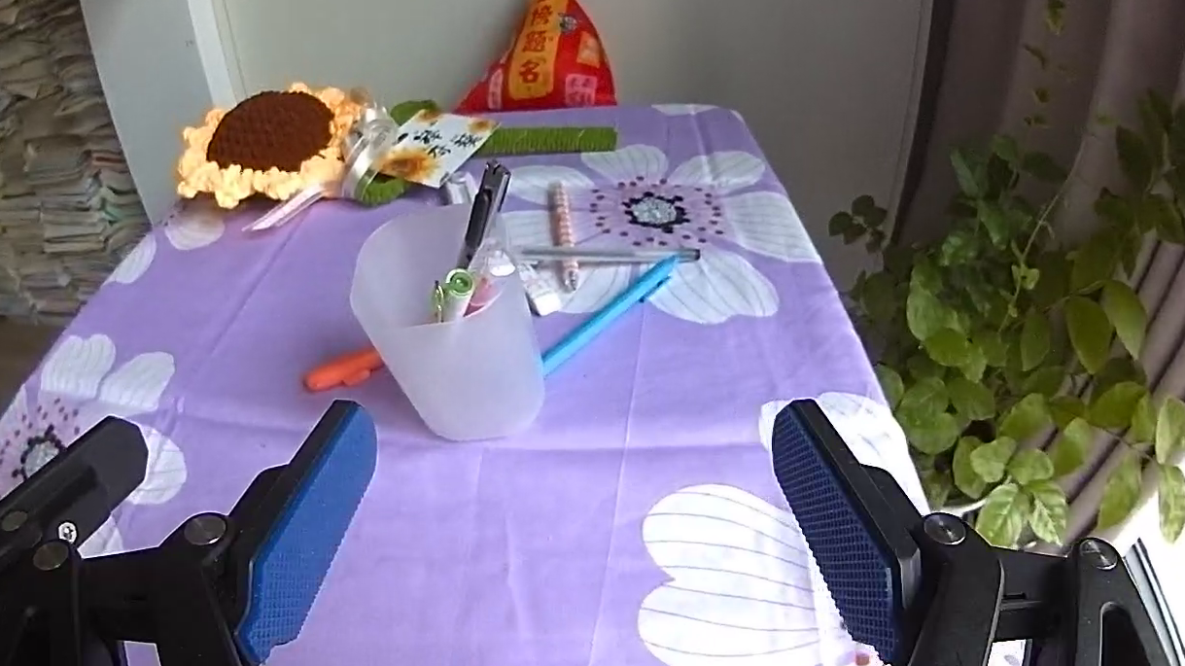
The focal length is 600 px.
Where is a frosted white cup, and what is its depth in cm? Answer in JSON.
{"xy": [470, 376], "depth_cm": 23.9}
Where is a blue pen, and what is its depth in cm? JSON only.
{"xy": [659, 270], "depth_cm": 37.6}
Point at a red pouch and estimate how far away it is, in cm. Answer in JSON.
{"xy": [557, 64], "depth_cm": 65.1}
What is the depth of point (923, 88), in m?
0.808
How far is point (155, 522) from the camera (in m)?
0.227
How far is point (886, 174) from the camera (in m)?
0.893
